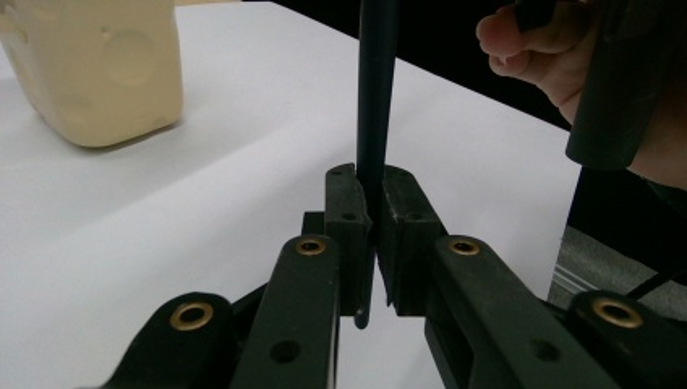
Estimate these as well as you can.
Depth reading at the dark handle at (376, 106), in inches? 3.5
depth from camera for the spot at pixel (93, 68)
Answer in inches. 7.8
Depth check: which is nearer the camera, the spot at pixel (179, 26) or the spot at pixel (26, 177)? spot at pixel (26, 177)
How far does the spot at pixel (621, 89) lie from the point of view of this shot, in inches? 5.1
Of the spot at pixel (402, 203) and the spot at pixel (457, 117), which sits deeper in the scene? spot at pixel (457, 117)
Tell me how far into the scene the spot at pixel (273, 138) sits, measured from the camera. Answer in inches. 11.4
